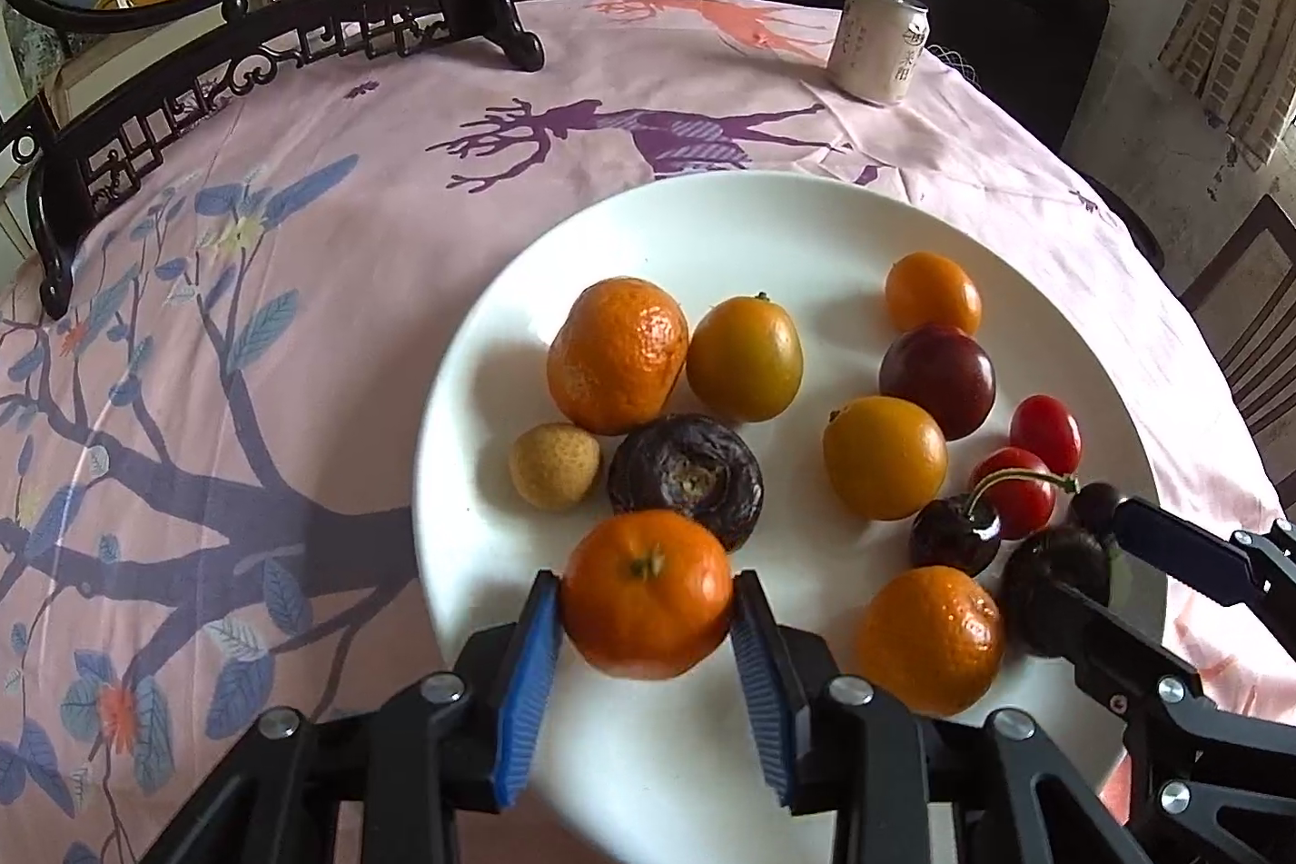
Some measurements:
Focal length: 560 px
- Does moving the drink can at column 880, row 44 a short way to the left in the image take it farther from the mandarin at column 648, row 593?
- No.
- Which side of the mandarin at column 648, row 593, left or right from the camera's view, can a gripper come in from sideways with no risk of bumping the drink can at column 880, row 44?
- Left.
